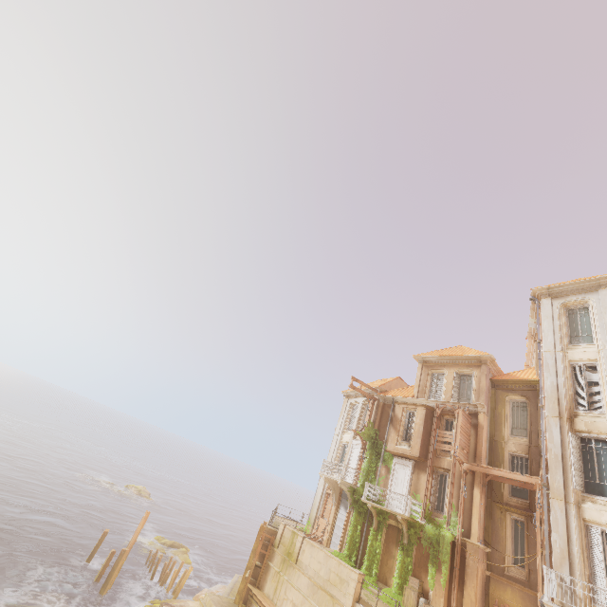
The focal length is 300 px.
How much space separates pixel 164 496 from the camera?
216ft

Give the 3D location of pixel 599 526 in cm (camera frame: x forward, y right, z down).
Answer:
(1288, 1258, 948)

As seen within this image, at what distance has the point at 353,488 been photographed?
946 inches

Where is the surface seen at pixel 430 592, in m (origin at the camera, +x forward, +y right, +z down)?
(17.92, 7.48, 17.05)

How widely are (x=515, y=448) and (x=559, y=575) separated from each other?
33.0ft

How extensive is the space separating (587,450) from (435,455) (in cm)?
956

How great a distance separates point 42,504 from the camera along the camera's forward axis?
35.9 meters

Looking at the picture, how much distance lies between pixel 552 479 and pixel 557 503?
98cm

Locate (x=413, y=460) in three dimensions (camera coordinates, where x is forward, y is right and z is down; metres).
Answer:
(23.02, 8.38, 11.90)

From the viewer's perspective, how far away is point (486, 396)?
2227cm

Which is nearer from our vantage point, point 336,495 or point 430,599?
point 430,599

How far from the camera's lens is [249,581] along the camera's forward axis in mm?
20906

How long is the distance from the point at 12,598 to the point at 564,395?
116 feet

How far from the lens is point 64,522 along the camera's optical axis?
1320 inches

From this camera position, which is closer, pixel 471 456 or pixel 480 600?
pixel 480 600

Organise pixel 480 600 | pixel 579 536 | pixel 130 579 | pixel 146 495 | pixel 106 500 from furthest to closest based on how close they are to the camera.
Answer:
1. pixel 146 495
2. pixel 106 500
3. pixel 130 579
4. pixel 480 600
5. pixel 579 536

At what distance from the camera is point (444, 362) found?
25.8 m

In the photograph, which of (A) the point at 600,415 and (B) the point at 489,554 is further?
(B) the point at 489,554

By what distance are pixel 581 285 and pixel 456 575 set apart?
1860 centimetres

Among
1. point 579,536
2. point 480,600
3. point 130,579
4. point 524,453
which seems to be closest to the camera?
point 579,536

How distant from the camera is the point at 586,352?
54.4ft

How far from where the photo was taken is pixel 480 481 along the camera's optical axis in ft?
63.6

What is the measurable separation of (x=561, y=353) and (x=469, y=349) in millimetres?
8431
